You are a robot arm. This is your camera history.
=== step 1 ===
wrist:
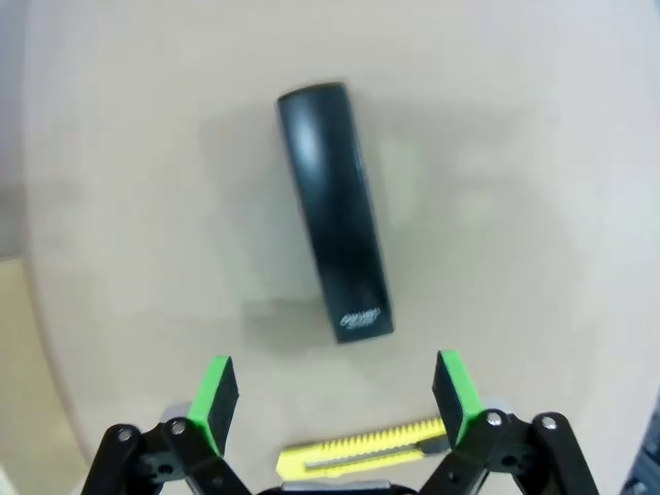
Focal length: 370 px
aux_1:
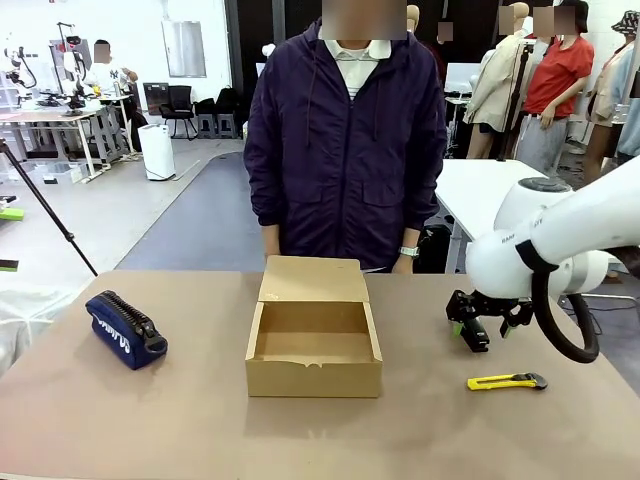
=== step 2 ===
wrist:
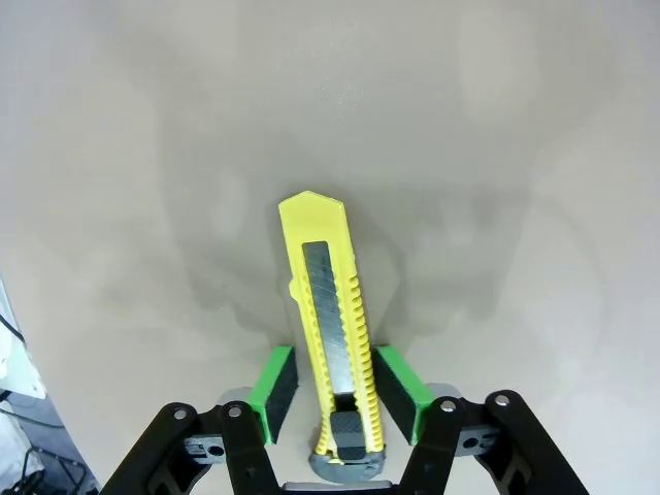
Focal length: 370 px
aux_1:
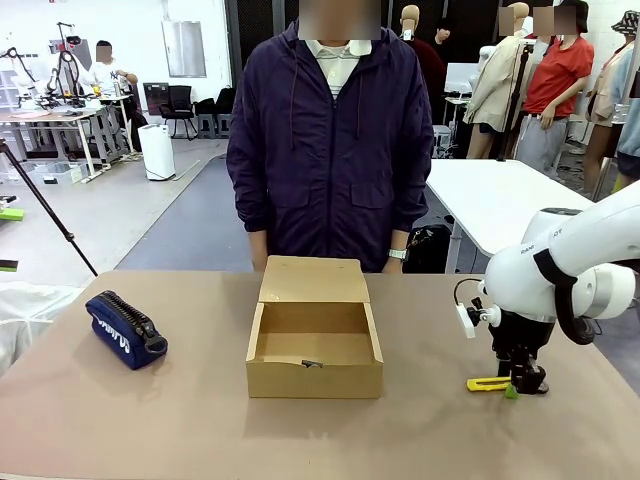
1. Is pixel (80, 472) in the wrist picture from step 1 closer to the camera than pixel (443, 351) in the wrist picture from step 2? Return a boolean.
false
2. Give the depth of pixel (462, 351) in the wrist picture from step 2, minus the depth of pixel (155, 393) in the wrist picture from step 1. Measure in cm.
-6.0 cm
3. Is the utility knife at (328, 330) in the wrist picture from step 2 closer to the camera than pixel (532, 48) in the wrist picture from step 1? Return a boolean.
true
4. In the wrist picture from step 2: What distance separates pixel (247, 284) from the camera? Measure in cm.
14.8 cm
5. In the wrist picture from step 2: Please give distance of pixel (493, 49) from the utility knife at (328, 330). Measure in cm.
12.4 cm
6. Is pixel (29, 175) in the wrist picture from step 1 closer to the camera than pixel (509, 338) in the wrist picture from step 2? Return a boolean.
false
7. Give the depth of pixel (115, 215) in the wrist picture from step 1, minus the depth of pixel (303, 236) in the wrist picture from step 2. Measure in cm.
6.3 cm
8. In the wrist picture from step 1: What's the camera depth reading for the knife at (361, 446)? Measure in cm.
20.6 cm
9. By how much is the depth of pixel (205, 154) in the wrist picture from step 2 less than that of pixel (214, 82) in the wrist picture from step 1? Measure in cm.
4.6 cm
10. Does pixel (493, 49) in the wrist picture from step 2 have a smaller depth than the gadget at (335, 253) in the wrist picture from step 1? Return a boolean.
true
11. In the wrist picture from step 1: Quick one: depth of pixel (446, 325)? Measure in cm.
19.8 cm
